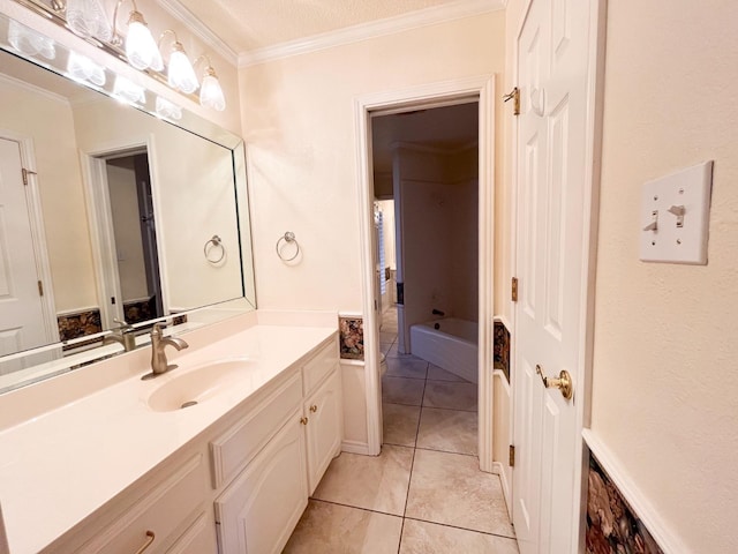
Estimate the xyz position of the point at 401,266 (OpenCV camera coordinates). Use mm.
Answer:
(367, -122, 3369)

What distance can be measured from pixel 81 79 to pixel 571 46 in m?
1.54

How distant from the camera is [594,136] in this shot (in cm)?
59

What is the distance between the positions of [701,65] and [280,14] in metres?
1.73

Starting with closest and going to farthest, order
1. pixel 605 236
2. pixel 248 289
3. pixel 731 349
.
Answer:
pixel 731 349, pixel 605 236, pixel 248 289

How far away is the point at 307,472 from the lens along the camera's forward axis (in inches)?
55.5

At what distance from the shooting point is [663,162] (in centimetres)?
42

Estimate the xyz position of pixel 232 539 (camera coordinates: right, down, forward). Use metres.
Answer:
(-0.42, 0.80, 0.92)

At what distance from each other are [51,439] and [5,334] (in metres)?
0.35

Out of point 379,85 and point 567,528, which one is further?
point 379,85

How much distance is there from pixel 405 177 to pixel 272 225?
191cm

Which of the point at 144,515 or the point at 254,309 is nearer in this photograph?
the point at 144,515

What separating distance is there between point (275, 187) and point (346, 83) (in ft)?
2.30

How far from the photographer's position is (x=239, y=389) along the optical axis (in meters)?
1.05

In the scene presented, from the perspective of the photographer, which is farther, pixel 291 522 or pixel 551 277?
pixel 291 522

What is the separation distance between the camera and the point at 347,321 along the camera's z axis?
180cm

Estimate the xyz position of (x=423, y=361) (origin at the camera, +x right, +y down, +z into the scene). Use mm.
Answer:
(593, 918, 3266)

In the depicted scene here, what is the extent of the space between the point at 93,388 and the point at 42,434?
0.24 m

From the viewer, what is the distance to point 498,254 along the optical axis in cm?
153

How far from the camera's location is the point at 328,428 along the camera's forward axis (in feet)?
5.35

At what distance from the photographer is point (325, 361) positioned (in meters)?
1.63

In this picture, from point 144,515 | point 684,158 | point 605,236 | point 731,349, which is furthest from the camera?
point 144,515

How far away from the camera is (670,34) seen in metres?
0.40
